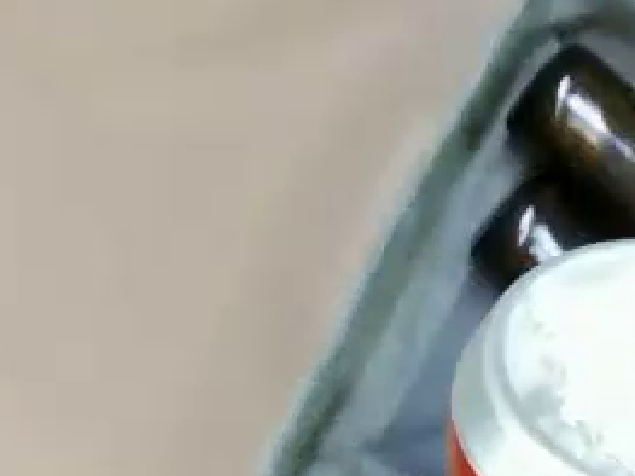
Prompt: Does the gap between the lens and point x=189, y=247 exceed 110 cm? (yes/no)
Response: no

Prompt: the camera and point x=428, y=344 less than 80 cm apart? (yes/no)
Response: yes

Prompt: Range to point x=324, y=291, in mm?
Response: 439 mm or so.

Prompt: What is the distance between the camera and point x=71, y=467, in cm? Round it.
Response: I'd say 46 cm.

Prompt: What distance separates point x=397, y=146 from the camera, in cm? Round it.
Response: The camera is 44 cm from point x=397, y=146.

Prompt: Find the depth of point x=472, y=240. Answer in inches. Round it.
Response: It's about 16 in away.

